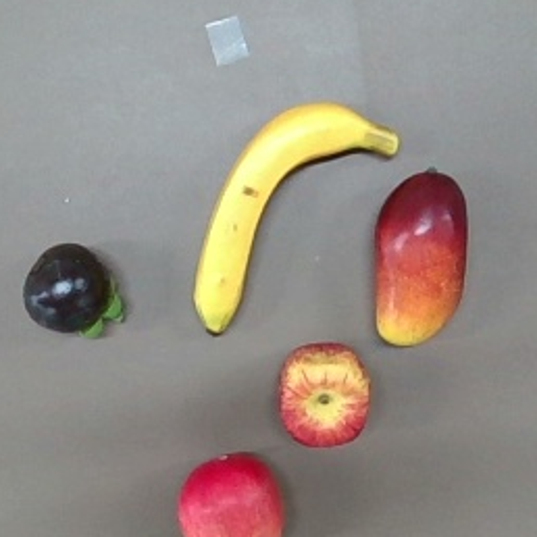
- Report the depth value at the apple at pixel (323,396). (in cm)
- 55.4 centimeters.
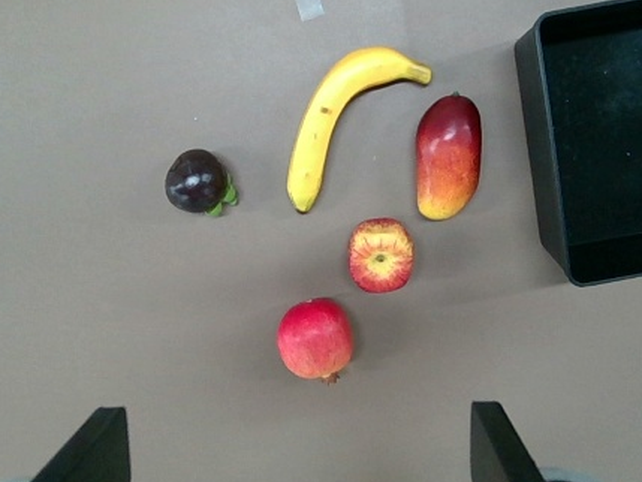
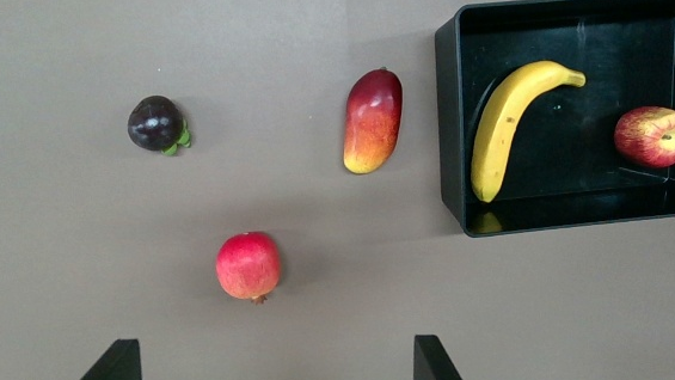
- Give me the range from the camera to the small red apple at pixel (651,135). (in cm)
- 52.3 centimeters.
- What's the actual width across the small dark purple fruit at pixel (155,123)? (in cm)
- 6.2 centimeters.
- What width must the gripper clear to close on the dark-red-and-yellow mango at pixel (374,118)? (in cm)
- 6.0 centimeters.
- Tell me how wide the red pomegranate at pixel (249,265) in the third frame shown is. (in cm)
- 7.6 centimeters.
